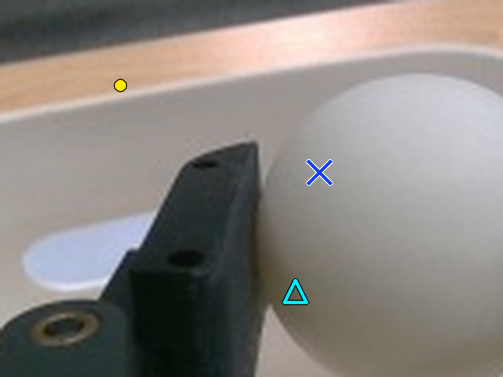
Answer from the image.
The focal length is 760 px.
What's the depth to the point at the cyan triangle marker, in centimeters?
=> Around 10.3 centimeters.
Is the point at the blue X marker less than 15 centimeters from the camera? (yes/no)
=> yes
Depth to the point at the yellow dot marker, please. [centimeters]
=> Looks like 41.5 centimeters.
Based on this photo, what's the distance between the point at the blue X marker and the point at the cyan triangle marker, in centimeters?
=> ~1.6 centimeters
